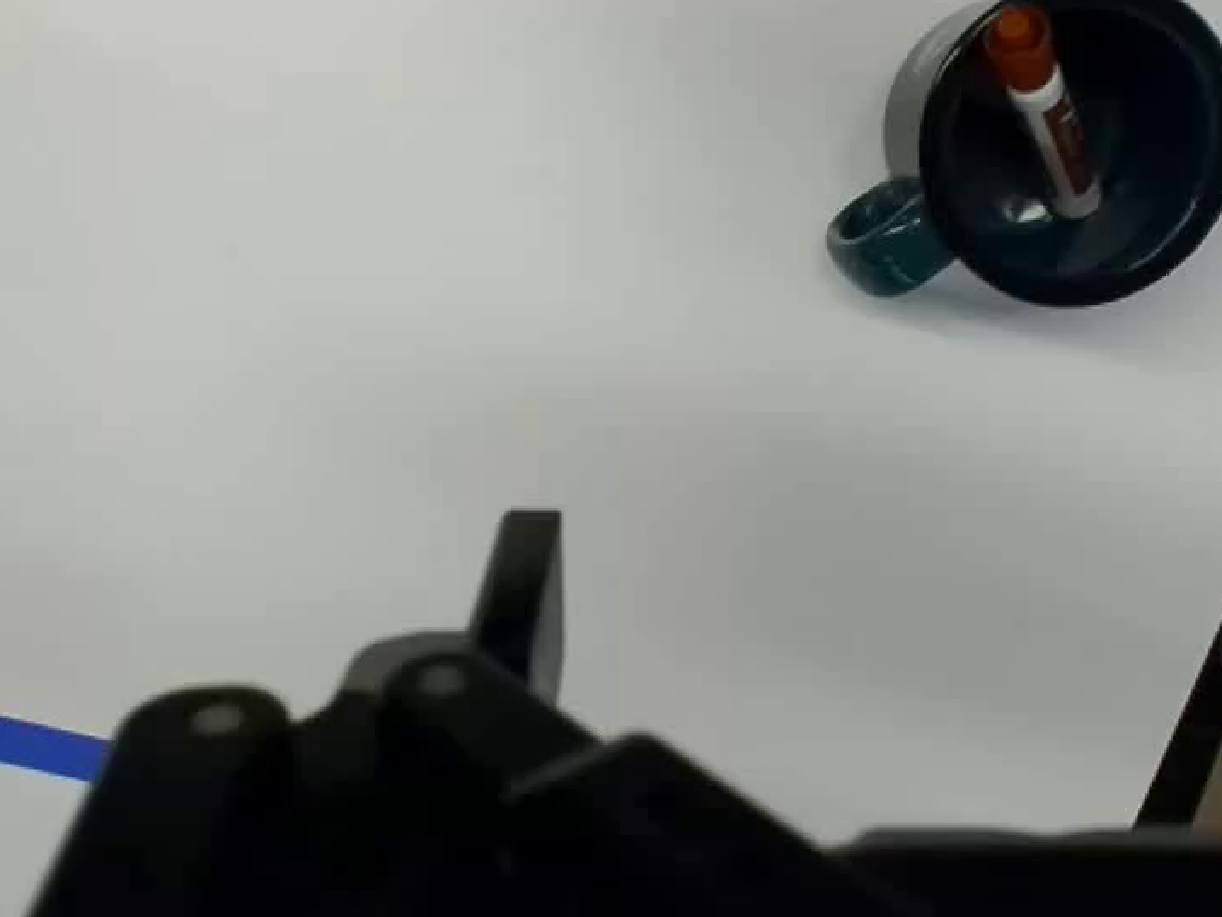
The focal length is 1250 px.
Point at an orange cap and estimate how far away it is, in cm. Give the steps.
Position in the image: (1014, 43)
Opposite edges: (1009, 7), (1027, 90)
Size in pixels = √((1027 - 1009)² + (90 - 7)²) = 85 px
Physical size ≈ 2.6 cm
Distance from the camera = focal length · physical size / size in pixels = 1250 · 2.6 / 85 = 38.2 cm
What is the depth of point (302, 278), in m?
0.494
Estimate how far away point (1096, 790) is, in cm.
56.3
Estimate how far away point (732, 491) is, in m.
0.521
